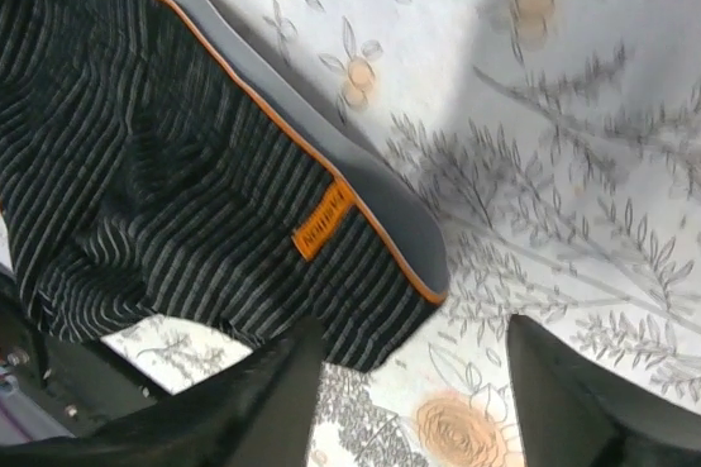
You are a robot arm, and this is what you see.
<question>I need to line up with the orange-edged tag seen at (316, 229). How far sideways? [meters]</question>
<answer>0.033 m left</answer>
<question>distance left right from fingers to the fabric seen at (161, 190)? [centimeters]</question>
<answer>9.2 cm left</answer>
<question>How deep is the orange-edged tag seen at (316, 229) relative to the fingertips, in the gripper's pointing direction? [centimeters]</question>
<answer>About 4.5 cm</answer>
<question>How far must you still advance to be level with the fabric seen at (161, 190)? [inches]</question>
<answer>About 2.5 in</answer>
